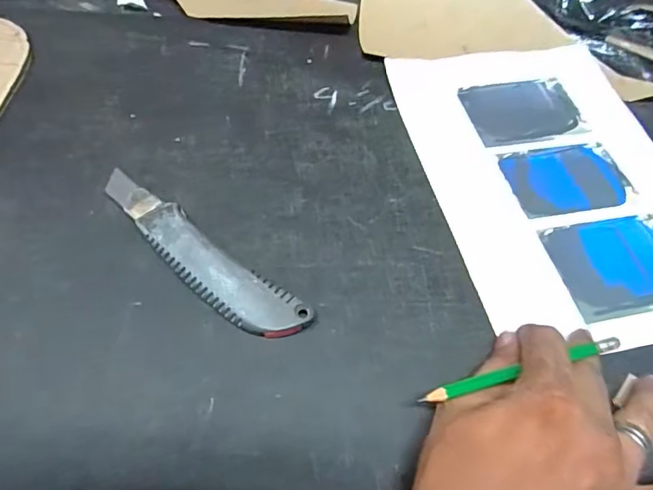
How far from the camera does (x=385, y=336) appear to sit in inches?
12.52

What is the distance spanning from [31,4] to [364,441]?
0.533 meters

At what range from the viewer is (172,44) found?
0.478 m

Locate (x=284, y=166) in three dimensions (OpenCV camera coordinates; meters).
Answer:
(-0.033, -0.061, 0.393)

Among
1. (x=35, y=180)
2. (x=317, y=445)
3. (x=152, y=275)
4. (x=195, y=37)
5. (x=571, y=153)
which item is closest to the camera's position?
(x=317, y=445)

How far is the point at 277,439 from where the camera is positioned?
27.9cm

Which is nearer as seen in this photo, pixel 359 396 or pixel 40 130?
pixel 359 396

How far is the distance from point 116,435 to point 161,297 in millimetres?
85

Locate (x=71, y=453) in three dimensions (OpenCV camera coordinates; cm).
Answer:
(-13.3, 10.9, 26.3)

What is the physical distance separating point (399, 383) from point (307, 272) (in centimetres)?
9.3

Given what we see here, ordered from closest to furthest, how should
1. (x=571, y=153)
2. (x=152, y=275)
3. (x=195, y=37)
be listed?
1. (x=152, y=275)
2. (x=571, y=153)
3. (x=195, y=37)

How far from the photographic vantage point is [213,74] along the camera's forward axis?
45.6 centimetres

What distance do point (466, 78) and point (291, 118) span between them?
6.71 inches

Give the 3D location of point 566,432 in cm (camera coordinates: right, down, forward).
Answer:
(10.4, 8.1, 21.9)

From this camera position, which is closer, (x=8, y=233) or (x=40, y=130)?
(x=8, y=233)

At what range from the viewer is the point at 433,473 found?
235 mm

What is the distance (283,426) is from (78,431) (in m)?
0.109

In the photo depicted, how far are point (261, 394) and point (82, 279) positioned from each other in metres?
0.140

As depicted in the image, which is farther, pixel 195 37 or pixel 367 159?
pixel 195 37

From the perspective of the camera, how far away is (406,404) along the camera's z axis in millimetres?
293

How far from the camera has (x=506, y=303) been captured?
33.3 cm

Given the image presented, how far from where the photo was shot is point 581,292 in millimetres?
346

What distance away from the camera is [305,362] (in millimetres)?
304
